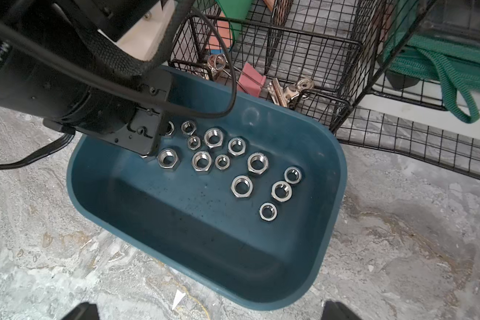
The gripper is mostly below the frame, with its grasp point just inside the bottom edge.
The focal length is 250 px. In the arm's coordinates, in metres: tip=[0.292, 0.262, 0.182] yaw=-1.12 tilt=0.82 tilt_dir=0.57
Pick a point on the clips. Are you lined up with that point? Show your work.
Clips: pixel (251, 77)
Where the gripper would land if lowered straight down: (229, 293)
Error right in the picture: about 0.027 m
Error up in the picture: about 0.223 m
Picture right, in the arm's axes = (cos(yaw), sin(yaw)) = (cos(-1.12), sin(-1.12)) = (0.436, -0.900)
Picture up, in the arm's axes = (-sin(yaw), cos(yaw)) = (0.900, 0.436)
Move = error right * picture right + error up * picture up = 0.027 * (0.436, -0.900) + 0.223 * (0.900, 0.436) = (0.212, 0.073) m
Goal = tip + move = (0.292, 0.262) + (0.212, 0.073) = (0.504, 0.335) m
Distance to move = sqrt(0.212^2 + 0.073^2) = 0.224 m
Lined up (within 0.02 m)? 0.224 >= 0.02, so no
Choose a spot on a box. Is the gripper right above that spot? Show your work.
Box: pixel (218, 258)
Where the gripper would land if lowered straight down: (229, 293)
Error right in the picture: about -0.015 m
Error up in the picture: about 0.026 m
Picture right, in the arm's axes = (cos(yaw), sin(yaw)) = (cos(-1.12), sin(-1.12)) = (0.436, -0.900)
Picture up, in the arm's axes = (-sin(yaw), cos(yaw)) = (0.900, 0.436)
Move = error right * picture right + error up * picture up = -0.015 * (0.436, -0.900) + 0.026 * (0.900, 0.436) = (0.017, 0.025) m
Goal = tip + move = (0.292, 0.262) + (0.017, 0.025) = (0.309, 0.287) m
Distance to move = sqrt(0.017^2 + 0.025^2) = 0.030 m
Lined up (within 0.02 m)? 0.030 >= 0.02, so no
